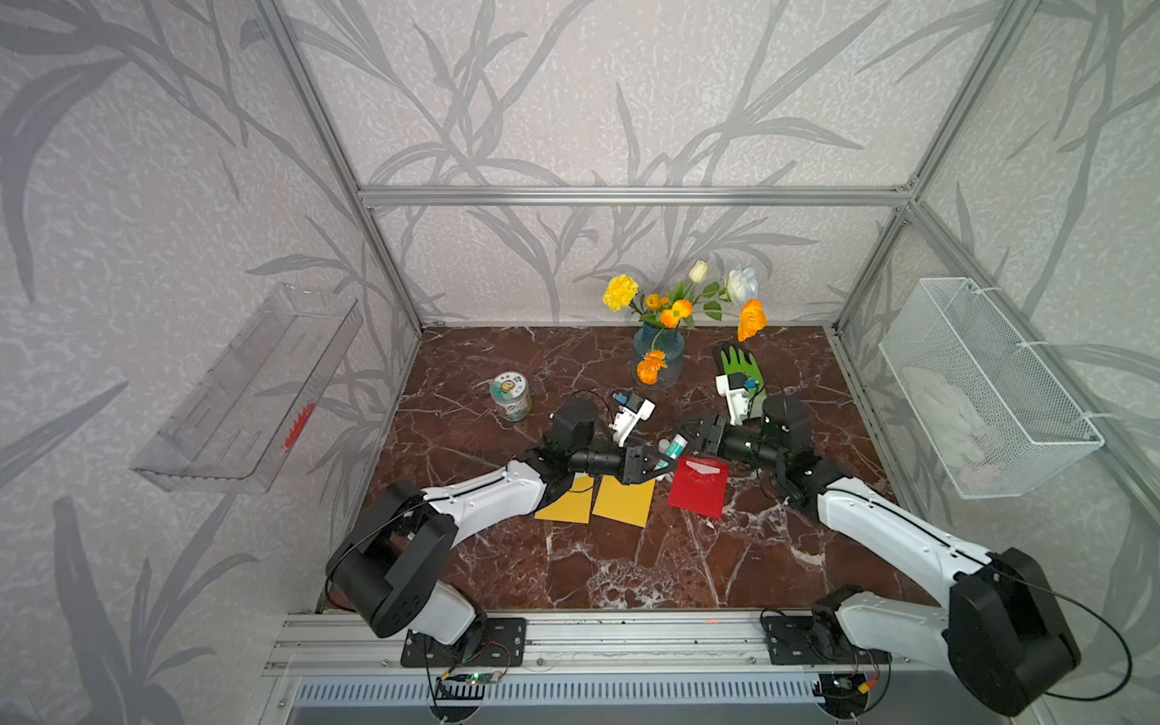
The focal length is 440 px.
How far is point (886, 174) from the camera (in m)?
0.950
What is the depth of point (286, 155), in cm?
78.0
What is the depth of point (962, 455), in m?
0.748
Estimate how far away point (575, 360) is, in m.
1.158
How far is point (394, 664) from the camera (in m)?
0.734
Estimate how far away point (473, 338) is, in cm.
121.2
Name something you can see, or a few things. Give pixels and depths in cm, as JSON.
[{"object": "artificial flower bouquet", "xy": [739, 296], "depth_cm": 83.2}, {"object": "blue textured glass vase", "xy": [669, 341], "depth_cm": 101.4}, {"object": "white cloth in basket", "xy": [946, 414], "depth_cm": 78.3}, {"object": "aluminium base rail", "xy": [294, 642], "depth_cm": 76.2}]
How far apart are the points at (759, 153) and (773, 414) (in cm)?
58.6
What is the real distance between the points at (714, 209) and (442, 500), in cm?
84.3
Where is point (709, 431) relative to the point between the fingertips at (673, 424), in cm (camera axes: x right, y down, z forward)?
4.5, -0.1, -8.5
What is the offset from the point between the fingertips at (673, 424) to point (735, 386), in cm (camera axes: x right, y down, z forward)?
9.8, -7.0, -4.1
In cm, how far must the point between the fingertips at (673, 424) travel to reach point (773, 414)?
19.9
